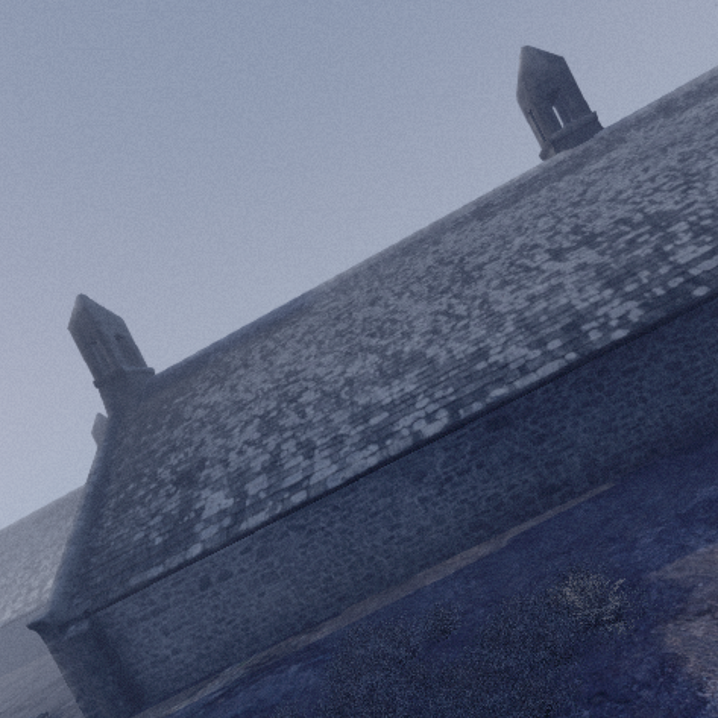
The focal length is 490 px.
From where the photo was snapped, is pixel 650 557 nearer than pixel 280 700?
Yes

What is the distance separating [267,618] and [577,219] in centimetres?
1419

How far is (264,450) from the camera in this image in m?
13.7

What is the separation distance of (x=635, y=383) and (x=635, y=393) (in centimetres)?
25

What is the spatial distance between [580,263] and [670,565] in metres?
8.71

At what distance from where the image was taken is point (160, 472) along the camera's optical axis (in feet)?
49.9

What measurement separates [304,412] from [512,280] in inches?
278

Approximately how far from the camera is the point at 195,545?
12409mm

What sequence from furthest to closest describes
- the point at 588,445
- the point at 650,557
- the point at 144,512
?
the point at 144,512 → the point at 588,445 → the point at 650,557

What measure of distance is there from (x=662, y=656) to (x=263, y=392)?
1263cm

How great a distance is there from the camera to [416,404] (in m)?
12.2

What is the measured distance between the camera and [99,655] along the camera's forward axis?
486 inches

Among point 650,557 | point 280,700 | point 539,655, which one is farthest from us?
point 280,700

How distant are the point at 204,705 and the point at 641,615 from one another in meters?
9.56

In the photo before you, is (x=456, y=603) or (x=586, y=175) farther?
(x=586, y=175)

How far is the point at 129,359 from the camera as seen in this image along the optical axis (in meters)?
20.3

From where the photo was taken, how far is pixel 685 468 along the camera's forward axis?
365 inches

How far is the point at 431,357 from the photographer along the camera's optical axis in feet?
43.0

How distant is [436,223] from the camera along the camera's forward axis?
1801 cm

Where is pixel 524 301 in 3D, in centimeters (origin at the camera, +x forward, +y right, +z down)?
(1294, 450, -153)

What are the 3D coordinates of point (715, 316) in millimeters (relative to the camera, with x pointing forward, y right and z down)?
(10436, 8122, -962)

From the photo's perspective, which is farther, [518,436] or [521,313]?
[521,313]

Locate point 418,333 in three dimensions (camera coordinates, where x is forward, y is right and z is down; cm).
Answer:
(1409, 176, -71)
